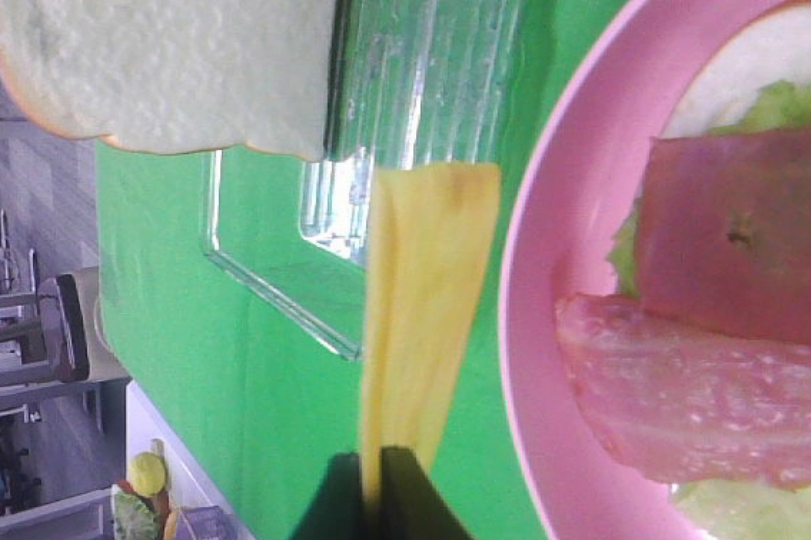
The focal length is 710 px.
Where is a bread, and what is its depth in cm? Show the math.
Pixel: (163, 77)
Edge pixels: (2, 80), (326, 80)
Span in the image = 326 − 2 = 324 px
Physical span ≈ 12.3 cm
Depth = focal length × physical span / span in the image = 710 × 12.3 / 324 = 27.0 cm
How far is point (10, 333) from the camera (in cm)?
352.2
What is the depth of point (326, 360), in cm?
35.0
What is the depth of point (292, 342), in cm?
37.7
